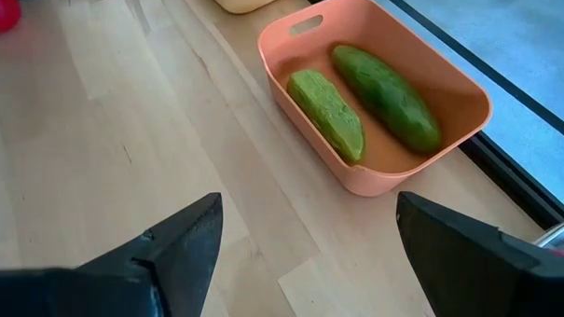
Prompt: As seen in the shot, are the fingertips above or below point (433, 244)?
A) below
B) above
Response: B

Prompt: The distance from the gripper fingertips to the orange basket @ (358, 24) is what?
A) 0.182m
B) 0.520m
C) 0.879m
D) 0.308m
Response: D

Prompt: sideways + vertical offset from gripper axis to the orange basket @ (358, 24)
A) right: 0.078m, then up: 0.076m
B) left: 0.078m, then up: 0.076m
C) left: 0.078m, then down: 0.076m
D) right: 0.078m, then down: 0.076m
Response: A

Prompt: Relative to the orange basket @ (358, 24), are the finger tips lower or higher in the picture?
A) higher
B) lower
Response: B

